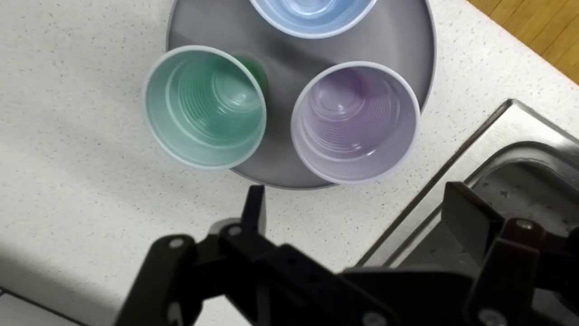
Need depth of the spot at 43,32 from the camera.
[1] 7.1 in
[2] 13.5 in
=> [2]
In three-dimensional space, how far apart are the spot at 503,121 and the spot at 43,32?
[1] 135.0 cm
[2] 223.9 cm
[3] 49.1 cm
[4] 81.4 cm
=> [3]
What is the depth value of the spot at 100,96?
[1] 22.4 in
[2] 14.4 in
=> [2]
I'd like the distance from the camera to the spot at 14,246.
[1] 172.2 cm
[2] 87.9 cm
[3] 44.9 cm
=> [3]
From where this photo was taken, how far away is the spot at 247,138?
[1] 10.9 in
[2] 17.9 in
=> [1]
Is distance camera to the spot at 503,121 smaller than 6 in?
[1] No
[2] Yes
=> [1]
